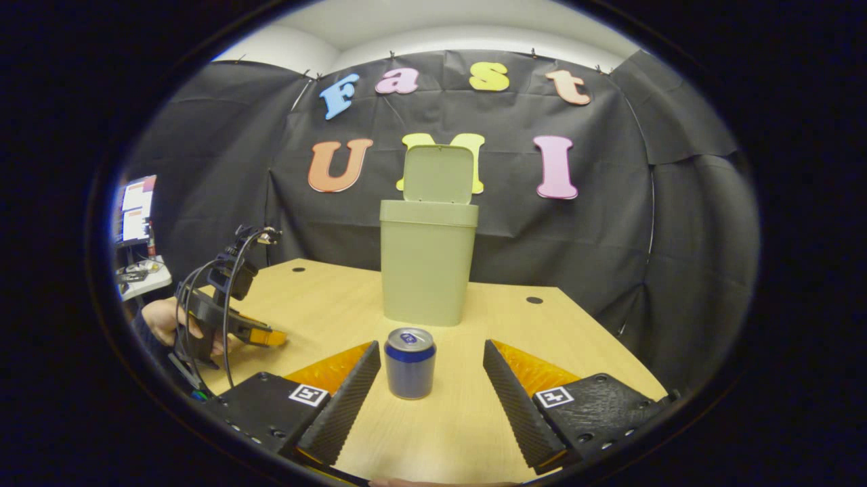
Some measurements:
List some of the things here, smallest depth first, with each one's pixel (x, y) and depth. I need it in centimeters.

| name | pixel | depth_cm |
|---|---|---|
| blue soda can | [410, 352] | 21.4 |
| green trash can | [428, 236] | 40.8 |
| pink letter I | [556, 183] | 66.6 |
| orange letter U | [320, 179] | 81.7 |

